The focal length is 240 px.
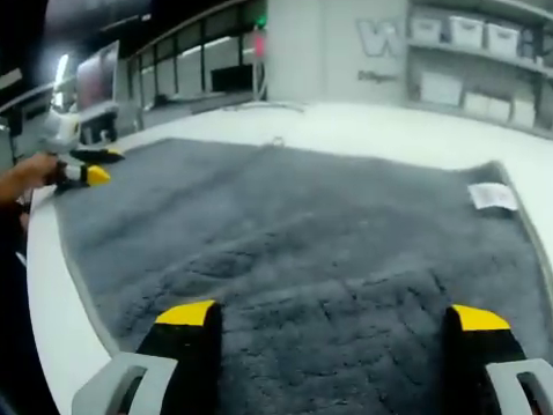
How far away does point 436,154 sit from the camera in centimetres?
33.5

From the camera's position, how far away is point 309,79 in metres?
2.49

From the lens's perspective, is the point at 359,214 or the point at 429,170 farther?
the point at 429,170

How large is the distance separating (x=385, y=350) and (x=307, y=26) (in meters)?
2.98

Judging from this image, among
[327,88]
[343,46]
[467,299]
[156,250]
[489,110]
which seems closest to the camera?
[467,299]

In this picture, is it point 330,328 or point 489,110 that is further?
point 489,110

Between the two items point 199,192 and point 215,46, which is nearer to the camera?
point 199,192

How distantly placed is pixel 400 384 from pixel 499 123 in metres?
2.45

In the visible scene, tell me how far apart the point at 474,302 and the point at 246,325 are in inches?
4.49

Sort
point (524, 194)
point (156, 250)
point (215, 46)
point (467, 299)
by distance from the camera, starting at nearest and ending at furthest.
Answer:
point (467, 299)
point (156, 250)
point (524, 194)
point (215, 46)

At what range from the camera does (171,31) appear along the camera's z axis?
398.5 cm

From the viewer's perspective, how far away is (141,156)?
44.4cm

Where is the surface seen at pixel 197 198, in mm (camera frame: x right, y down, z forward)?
(-85, -9, 252)

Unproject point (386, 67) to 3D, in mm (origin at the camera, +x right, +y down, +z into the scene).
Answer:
(1121, -1513, 2128)

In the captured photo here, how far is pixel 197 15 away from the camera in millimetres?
3489

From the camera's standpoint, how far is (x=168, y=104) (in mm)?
2572

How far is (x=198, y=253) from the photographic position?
6.25 inches

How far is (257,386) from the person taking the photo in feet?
0.26

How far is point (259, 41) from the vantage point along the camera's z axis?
97.45 inches

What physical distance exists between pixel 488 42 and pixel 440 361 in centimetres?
224.7

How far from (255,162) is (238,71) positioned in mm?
3547

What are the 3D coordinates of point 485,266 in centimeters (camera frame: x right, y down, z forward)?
(12.0, 3.8, 10.3)

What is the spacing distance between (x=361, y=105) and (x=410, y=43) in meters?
1.28
